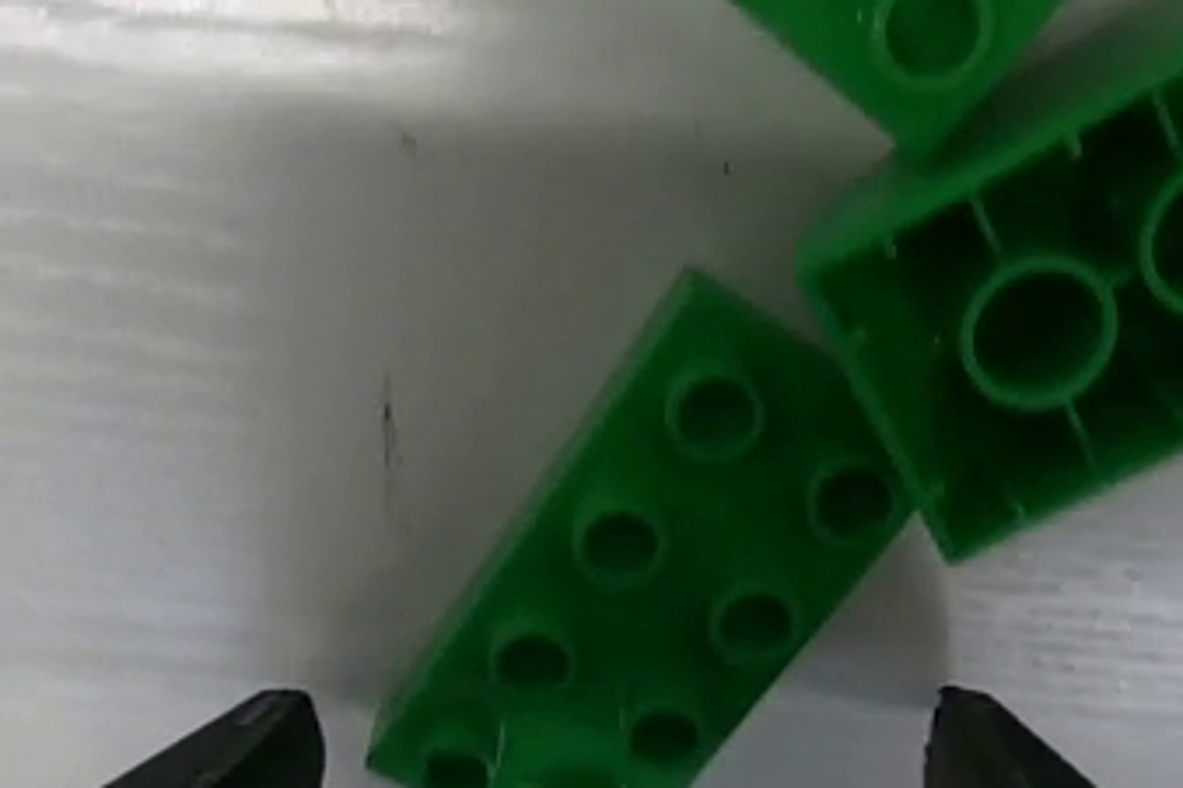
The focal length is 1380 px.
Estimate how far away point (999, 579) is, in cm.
15.0
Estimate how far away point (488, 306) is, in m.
0.14
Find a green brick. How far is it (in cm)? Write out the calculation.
Position in the image: (722, 499)
Edges: (525, 510), (772, 682)
Size in pixels = √((772 − 525)² + (682 − 510)²) = 301 px
True size ≈ 3.2 cm
Depth = focal length × true size / size in pixels = 1380 × 3.2 / 301 = 14.7 cm
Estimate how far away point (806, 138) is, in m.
0.13
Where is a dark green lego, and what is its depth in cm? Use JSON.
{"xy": [1167, 236], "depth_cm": 11.7}
